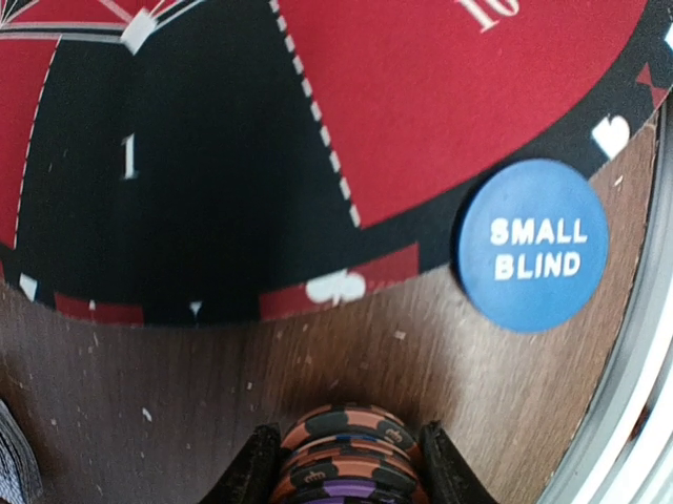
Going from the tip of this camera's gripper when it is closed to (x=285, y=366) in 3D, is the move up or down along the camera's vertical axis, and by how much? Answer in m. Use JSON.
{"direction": "up", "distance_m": 0.021}

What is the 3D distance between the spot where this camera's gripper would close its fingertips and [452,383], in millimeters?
35

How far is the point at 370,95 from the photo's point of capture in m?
0.086

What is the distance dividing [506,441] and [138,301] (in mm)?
130

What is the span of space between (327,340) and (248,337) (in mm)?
24

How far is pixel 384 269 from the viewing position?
92mm

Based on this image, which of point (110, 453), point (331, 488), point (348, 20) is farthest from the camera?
point (110, 453)

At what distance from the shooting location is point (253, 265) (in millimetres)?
95

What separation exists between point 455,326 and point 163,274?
0.088 meters

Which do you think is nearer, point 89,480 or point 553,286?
point 553,286

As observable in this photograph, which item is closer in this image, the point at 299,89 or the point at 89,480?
the point at 299,89

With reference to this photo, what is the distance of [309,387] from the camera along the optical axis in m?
0.102

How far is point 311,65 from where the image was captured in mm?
86

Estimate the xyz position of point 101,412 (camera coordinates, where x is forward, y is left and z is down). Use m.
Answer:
(0.112, 0.100, 0.061)

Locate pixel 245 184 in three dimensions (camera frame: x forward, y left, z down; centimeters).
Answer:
(9.2, 2.7, -2.1)

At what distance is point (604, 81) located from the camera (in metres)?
0.078

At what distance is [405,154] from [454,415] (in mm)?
79

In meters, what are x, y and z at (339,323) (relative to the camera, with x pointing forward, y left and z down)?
(0.098, 0.002, 0.017)

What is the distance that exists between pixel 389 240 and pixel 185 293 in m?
0.061

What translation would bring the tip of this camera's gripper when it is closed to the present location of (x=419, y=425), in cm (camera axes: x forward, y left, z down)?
(0.8, -2.2, -0.1)

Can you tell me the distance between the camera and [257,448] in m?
0.073

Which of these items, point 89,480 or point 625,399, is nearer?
point 625,399

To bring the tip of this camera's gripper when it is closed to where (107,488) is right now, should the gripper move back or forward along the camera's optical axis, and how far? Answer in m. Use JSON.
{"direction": "forward", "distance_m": 0.027}

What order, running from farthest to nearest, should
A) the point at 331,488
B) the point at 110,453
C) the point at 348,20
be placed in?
the point at 110,453
the point at 348,20
the point at 331,488

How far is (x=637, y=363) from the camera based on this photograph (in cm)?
9.3

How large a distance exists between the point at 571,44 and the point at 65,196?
0.570ft

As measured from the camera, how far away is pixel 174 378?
106mm
